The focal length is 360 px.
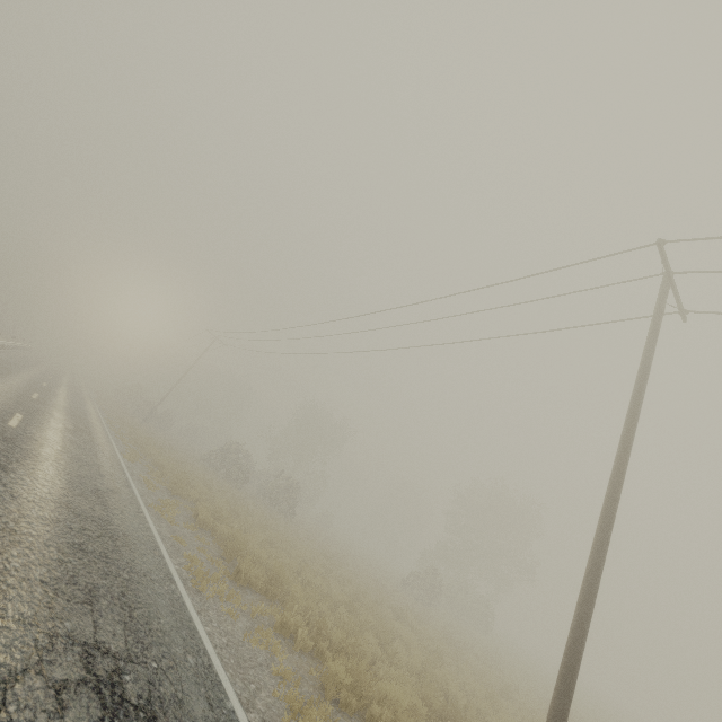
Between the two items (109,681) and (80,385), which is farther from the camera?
(80,385)

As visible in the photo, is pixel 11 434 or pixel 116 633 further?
pixel 11 434

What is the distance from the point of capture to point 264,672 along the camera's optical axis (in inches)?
230

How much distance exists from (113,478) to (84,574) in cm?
685

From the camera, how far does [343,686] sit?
655cm

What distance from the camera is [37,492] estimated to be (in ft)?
21.8

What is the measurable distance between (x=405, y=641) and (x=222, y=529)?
735 cm

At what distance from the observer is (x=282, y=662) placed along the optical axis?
6.52 metres

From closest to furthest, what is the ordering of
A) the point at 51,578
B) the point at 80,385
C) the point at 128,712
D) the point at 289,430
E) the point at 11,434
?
the point at 128,712 → the point at 51,578 → the point at 11,434 → the point at 80,385 → the point at 289,430

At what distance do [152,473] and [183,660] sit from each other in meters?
14.1

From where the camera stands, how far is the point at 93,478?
954cm

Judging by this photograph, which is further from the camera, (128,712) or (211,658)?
(211,658)

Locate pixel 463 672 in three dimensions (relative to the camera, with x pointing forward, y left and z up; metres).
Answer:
(13.63, -3.86, -11.78)

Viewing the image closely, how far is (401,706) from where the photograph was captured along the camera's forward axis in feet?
21.8

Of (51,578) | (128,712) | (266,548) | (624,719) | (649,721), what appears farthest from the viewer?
(649,721)

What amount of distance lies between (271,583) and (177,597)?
4145 mm
